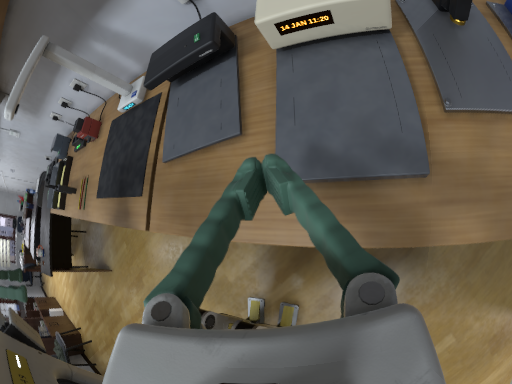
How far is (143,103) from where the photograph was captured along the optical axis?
28.10 inches

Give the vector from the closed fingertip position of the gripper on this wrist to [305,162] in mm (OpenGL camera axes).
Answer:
(75, 34, -187)

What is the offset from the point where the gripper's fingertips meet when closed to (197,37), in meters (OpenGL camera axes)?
(-0.146, 0.353, -0.258)

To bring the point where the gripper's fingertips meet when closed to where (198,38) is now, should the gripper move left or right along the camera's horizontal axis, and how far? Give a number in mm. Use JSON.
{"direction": "left", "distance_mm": 143}

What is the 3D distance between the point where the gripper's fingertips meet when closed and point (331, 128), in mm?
231

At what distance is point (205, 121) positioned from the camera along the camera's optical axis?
51.2cm

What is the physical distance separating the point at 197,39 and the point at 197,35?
0.047ft

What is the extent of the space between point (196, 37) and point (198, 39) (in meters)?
0.013

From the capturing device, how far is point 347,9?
27.9cm

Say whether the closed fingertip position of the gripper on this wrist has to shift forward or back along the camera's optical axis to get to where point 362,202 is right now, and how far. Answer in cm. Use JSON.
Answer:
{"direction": "forward", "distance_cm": 16.0}

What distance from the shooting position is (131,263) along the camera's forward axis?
185.4 cm

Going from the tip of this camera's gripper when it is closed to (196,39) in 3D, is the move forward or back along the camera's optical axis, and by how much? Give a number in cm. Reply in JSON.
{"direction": "forward", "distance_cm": 25.9}

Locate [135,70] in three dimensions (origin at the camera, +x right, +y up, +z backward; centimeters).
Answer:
(-52.1, 52.5, -77.4)

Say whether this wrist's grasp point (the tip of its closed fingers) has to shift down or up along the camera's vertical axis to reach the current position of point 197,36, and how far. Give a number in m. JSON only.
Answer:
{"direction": "up", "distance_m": 0.357}

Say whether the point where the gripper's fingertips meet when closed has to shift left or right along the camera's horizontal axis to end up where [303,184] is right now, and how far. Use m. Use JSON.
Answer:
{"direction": "right", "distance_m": 0.022}

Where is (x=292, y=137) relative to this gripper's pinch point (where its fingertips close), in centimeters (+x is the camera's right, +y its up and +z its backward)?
(5.7, 8.1, -20.6)

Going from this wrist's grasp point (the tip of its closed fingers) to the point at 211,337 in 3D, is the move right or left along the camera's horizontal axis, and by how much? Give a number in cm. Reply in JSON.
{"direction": "left", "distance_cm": 1.9}

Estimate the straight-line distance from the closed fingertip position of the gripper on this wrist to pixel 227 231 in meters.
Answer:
0.066

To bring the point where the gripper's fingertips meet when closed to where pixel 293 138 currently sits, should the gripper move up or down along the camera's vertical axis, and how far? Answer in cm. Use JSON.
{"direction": "up", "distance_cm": 7.9}
